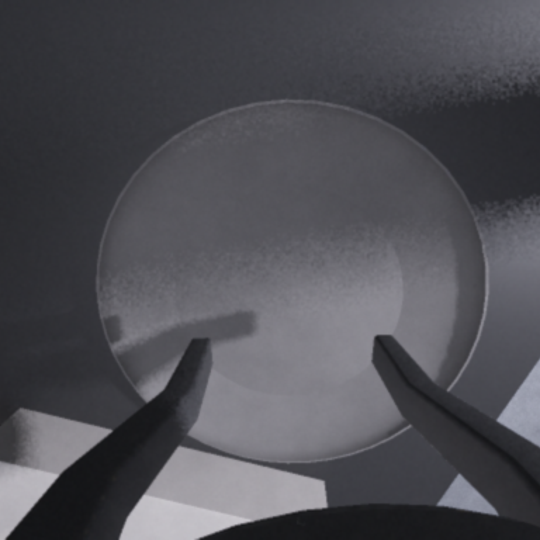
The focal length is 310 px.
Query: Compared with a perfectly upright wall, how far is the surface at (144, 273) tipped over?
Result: 69°
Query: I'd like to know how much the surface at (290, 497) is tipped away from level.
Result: 90°
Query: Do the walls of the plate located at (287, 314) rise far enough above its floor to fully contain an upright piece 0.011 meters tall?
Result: yep
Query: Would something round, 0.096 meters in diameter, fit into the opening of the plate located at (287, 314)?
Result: yep
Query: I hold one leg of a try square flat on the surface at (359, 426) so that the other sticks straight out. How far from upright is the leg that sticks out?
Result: 29°
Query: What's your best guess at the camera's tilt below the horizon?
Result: 72°
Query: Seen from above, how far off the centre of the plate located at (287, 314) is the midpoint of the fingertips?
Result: 0.002 meters
